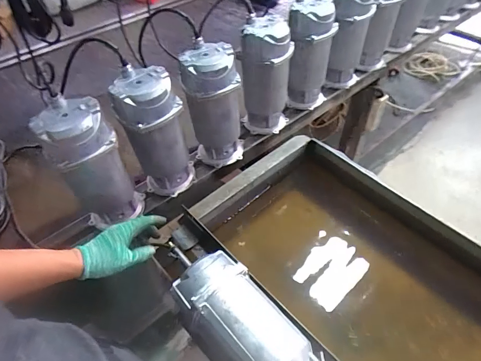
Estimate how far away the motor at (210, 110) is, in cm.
82.4
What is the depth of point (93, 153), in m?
0.645
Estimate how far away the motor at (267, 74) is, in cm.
90.4
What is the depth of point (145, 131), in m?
0.698
